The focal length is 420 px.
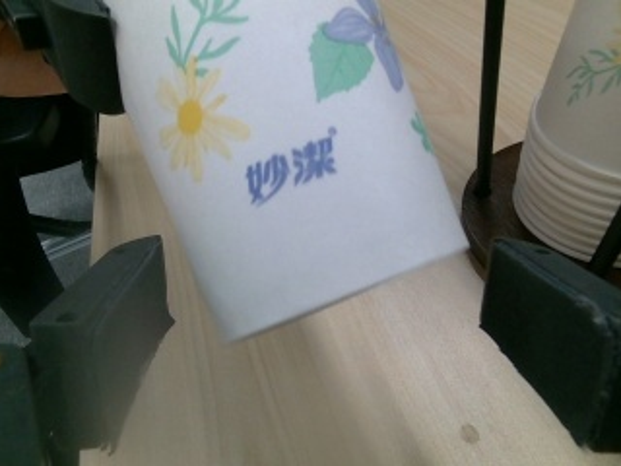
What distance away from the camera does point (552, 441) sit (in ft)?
0.48

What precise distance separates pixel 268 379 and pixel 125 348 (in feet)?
0.39

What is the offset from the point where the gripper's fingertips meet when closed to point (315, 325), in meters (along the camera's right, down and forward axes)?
(0.000, 0.036, 0.082)

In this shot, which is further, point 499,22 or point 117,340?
point 499,22

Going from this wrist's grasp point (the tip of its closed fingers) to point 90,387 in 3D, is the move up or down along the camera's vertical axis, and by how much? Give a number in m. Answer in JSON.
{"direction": "down", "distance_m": 0.018}

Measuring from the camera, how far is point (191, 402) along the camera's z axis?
18.1 centimetres

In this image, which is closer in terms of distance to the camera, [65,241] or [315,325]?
[315,325]

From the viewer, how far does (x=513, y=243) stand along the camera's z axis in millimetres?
92

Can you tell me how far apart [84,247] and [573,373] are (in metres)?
1.43

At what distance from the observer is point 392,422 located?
0.528 feet

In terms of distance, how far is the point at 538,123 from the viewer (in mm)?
167

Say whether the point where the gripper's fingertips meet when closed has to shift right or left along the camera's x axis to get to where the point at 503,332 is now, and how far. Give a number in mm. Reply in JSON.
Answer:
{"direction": "right", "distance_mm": 39}

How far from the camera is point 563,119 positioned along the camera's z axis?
0.493 feet

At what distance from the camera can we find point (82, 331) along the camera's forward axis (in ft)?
0.20

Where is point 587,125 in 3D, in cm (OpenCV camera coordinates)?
(9.0, -3.5, 14.3)

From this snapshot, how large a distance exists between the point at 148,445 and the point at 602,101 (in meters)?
0.21

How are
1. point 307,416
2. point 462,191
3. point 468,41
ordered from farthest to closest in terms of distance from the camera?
point 468,41, point 462,191, point 307,416

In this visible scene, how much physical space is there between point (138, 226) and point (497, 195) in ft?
0.69

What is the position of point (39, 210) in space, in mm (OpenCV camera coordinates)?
(-979, -81, 1464)

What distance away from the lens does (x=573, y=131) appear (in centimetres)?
14.8

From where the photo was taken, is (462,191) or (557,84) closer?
(557,84)

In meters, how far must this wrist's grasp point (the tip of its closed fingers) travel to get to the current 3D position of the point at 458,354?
0.09

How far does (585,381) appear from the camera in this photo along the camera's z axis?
0.231ft

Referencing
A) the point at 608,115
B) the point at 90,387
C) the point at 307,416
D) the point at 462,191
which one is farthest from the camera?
the point at 462,191

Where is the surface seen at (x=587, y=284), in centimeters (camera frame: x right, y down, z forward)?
(4.9, 0.9, 7.7)

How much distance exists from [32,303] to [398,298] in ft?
1.31

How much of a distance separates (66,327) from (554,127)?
0.541 ft
